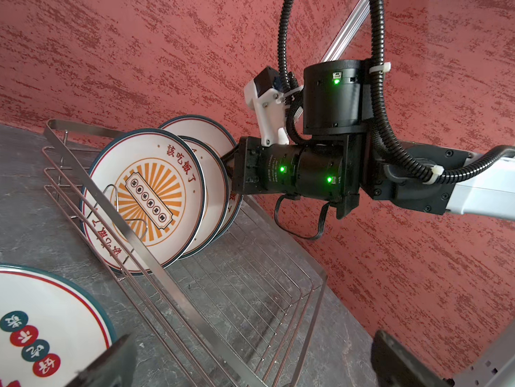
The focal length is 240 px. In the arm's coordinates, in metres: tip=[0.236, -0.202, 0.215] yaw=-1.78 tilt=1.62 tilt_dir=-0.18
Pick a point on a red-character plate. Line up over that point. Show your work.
Red-character plate: at (14, 329)
Spot straight below the gripper: below the picture
Error right in the picture ≈ -0.123 m
Error up in the picture ≈ 0.090 m
Picture right, in the arm's axes = (cos(yaw), sin(yaw)) = (cos(-1.78), sin(-1.78)) = (-0.208, -0.978)
Picture up, in the arm's axes = (-sin(yaw), cos(yaw)) = (0.978, -0.208)
Move = error right × picture right + error up × picture up = -0.123 × (-0.208, -0.978) + 0.090 × (0.978, -0.208) = (0.114, 0.102) m
Target = tip + move = (0.236, -0.202) + (0.114, 0.102) = (0.350, -0.100) m
Length of the move = √(0.114² + 0.102²) = 0.153 m
Lined up to begin with (within 0.02 m)? 0.153 ≥ 0.02, so no
